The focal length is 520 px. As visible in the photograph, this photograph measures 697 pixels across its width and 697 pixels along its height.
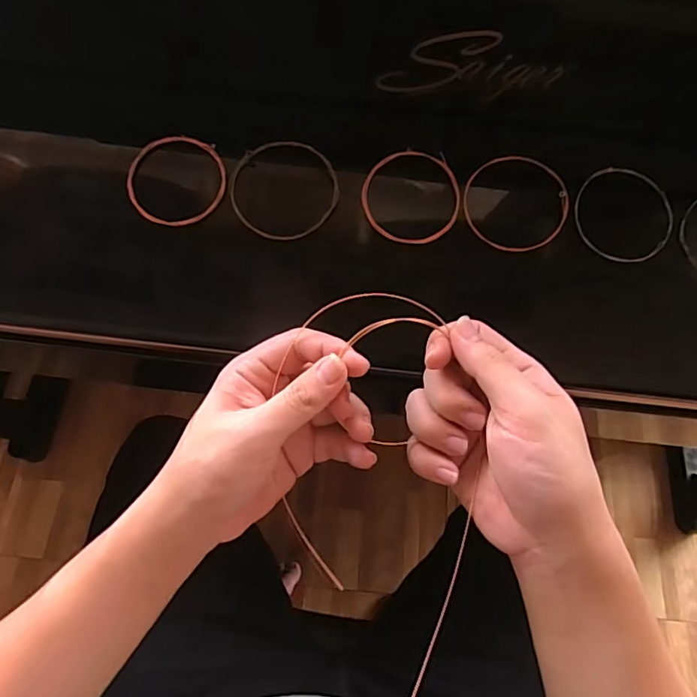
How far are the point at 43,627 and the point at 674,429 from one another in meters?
1.25

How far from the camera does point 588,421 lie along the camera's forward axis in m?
1.12

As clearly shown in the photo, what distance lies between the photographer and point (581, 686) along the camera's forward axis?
25.3 centimetres

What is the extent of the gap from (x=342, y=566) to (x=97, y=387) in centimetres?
64.4

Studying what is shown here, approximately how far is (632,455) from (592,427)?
0.308ft

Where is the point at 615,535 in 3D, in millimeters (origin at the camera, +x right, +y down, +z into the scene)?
(122, 86, 238)

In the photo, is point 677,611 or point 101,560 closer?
point 101,560

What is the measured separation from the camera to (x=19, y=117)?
1.964ft

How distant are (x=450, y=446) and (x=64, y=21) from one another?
64.4 centimetres

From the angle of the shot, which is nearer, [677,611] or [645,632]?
[645,632]

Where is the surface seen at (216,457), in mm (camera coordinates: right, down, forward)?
(-61, 50, 241)

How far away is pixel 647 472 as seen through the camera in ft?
3.51

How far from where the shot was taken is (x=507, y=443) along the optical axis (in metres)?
0.24

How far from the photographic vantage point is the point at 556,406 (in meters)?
0.24

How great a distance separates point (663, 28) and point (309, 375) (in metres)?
0.61

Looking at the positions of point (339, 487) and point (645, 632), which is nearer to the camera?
point (645, 632)

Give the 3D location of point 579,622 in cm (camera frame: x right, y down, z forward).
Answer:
(10.9, 12.9, 24.5)

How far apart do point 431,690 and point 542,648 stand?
0.23m

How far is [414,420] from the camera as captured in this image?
0.903ft

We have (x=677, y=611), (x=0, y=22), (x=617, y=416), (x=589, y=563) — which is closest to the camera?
(x=589, y=563)

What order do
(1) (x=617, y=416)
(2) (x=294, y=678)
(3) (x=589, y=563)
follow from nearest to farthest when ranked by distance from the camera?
(3) (x=589, y=563)
(2) (x=294, y=678)
(1) (x=617, y=416)

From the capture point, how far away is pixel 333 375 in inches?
9.76

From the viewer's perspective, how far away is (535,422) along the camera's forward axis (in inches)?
9.14
